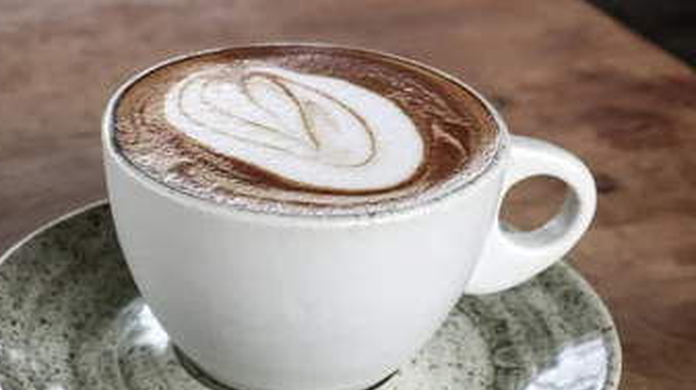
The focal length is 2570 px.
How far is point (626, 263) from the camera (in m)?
0.712
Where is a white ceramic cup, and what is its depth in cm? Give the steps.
Pixel: (329, 269)
Edge pixels: (143, 294), (577, 240)
Apparent size = sqrt((577 - 143)**2 + (294 - 240)**2) = 437 px
True size ~ 10.2 cm
Distance from the camera = focal length * true size / apparent size = 2570 * 10.2 / 437 = 60.0 cm
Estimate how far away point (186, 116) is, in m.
0.619
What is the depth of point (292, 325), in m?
0.594
